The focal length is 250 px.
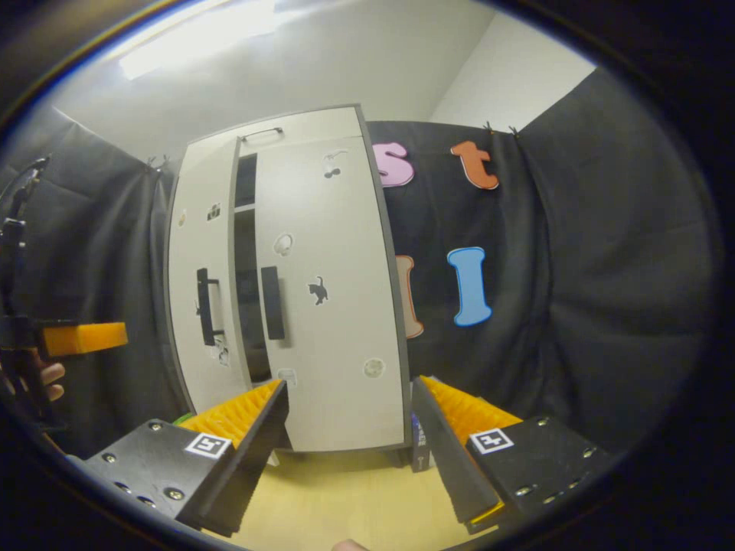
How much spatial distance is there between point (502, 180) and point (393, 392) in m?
1.03

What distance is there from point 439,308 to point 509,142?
100.9 cm

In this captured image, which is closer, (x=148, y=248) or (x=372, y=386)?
(x=372, y=386)

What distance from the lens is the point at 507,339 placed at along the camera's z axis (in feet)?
2.83

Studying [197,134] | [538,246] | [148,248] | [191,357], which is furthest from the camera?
[197,134]

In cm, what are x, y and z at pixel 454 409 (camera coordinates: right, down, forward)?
(4.5, 7.5, 10.0)

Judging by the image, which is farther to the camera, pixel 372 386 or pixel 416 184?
pixel 416 184

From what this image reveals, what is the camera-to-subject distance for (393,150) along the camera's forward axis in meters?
0.87

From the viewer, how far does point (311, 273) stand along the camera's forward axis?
47.2 cm

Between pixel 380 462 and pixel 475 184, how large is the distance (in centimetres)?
114.7

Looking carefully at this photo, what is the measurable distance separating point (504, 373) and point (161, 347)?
1442mm

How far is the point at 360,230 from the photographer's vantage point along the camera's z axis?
48.2 centimetres

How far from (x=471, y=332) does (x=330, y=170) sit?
0.79m

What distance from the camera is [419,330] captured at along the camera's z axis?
85.0cm

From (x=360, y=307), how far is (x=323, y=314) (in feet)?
0.24

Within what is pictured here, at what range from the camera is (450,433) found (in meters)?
0.08

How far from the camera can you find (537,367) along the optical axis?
881 millimetres

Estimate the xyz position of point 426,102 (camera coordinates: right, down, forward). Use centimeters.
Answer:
(59.0, -180.8, 168.9)

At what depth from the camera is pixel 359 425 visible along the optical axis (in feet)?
1.49

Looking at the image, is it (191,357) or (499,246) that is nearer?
(191,357)

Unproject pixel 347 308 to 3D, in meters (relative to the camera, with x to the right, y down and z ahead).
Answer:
(-0.039, 0.071, 0.469)

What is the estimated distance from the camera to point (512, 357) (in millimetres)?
868

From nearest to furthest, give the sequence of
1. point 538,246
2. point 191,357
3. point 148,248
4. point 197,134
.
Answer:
point 191,357 < point 148,248 < point 538,246 < point 197,134
